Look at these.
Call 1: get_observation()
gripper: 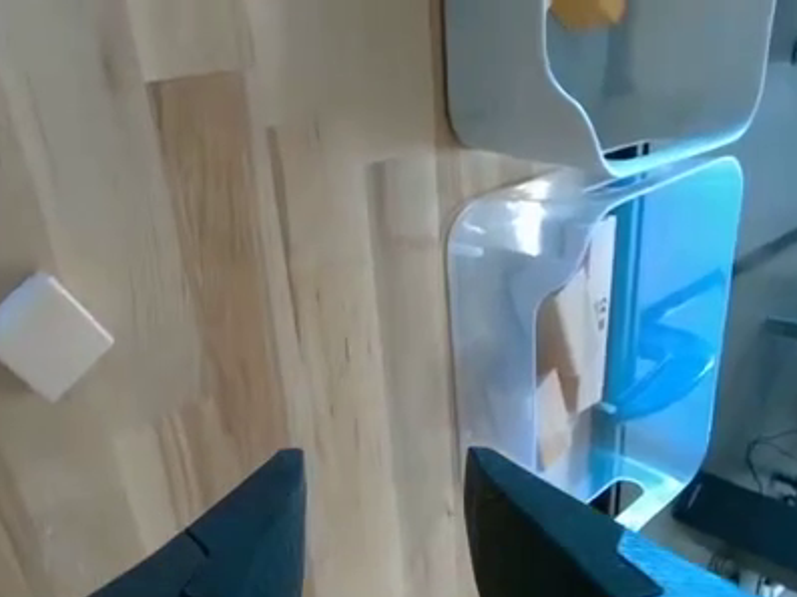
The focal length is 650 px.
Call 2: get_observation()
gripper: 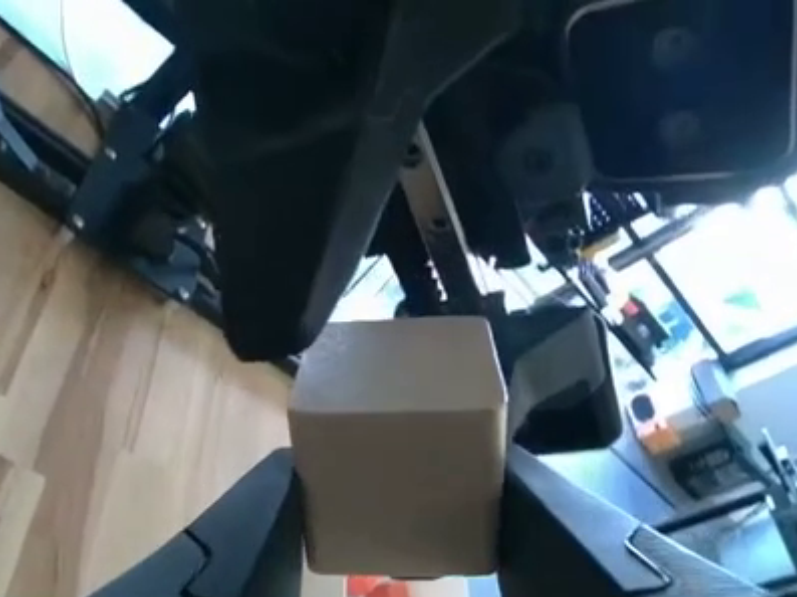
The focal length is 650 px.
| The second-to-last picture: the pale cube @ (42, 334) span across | 1.3 in. |
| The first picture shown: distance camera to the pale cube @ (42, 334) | 8.2 in. |
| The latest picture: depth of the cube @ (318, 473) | 3.6 in. |
